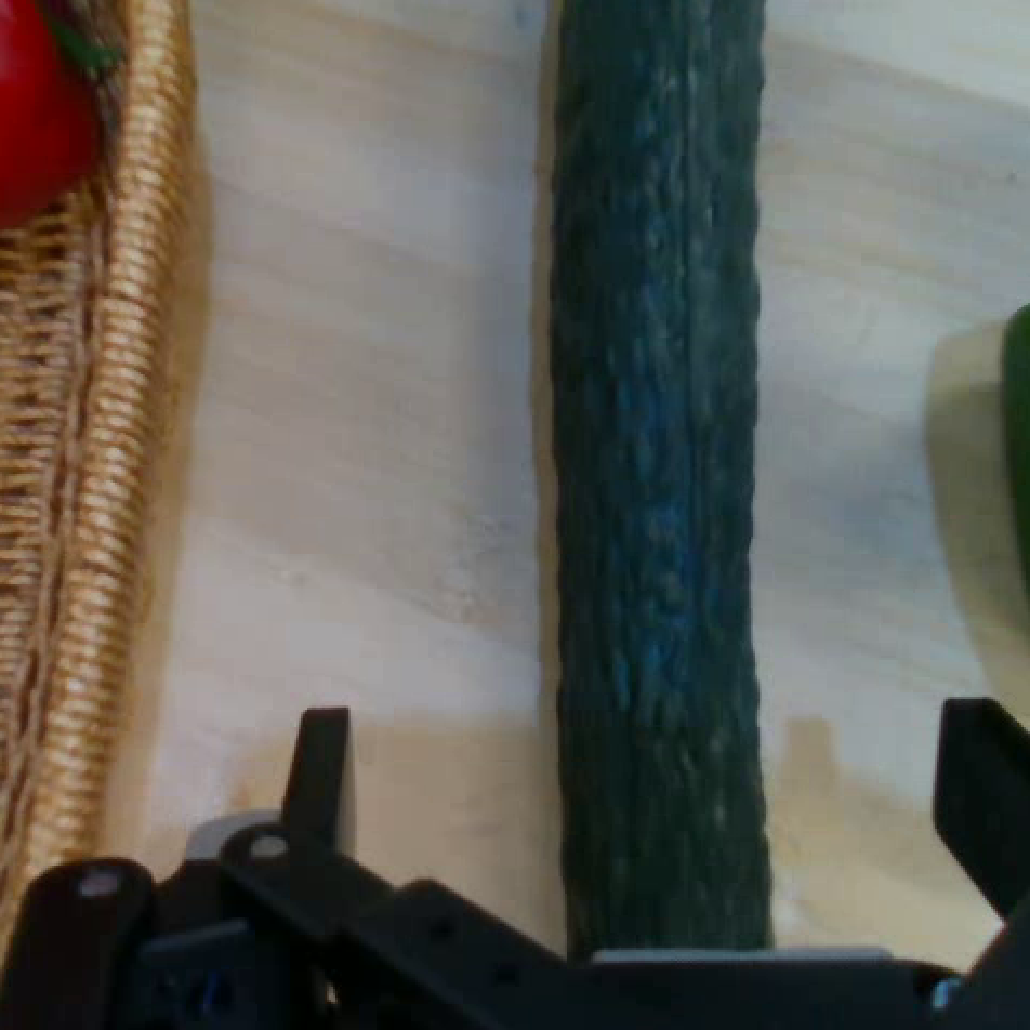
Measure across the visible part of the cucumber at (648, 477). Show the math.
Physical size ≈ 3.5 cm
Edges: (558, 478), (753, 476)
Size in the image = √((753 − 558)² + (478 − 476)²) = 195 px
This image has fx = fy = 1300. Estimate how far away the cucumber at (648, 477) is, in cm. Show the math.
Distance from the camera = focal length × physical size ÷ size in the image = 1300 × 3.5 ÷ 195 = 23.3 cm
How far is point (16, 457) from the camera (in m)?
0.288
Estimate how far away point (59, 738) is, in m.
0.200
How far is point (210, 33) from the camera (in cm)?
31.6
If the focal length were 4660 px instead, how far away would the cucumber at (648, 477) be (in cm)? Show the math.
Distance from the camera = focal length × physical size ÷ size in the image = 4660 × 3.5 ÷ 195 = 83.6 cm
